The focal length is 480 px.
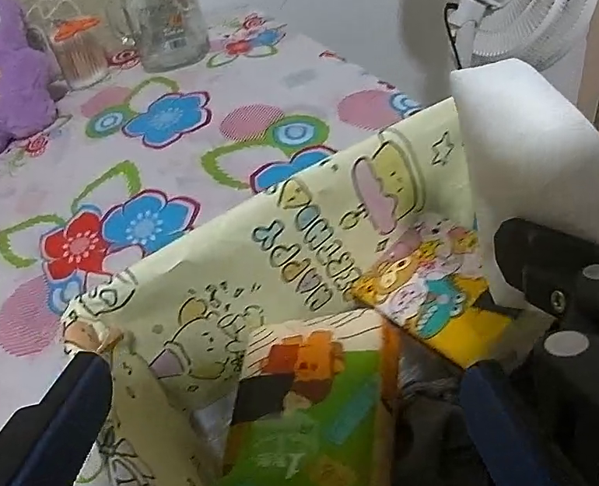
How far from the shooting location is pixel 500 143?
4.38 inches

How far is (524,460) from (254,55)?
0.48 m

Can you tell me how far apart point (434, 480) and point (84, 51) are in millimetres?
535

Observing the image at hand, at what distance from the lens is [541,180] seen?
0.344 feet

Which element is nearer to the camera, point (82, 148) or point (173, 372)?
point (173, 372)

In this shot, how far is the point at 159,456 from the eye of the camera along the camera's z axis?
129 millimetres

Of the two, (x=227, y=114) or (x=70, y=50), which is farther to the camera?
(x=70, y=50)

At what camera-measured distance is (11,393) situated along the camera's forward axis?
235 millimetres

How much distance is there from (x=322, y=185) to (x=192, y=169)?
20.2 centimetres

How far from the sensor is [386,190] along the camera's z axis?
0.625 feet

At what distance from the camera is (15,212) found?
356 mm

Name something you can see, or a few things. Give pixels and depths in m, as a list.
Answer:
- green tissue pack (317, 430): 0.142 m

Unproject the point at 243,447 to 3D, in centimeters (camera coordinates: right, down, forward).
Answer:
(-1.8, 6.8, 14.7)

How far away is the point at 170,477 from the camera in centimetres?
12.3

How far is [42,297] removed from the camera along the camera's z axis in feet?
0.93

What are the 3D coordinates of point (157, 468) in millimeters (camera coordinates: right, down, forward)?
(-39, 63, 119)

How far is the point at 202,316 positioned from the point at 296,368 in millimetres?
40

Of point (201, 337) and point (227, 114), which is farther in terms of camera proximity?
point (227, 114)
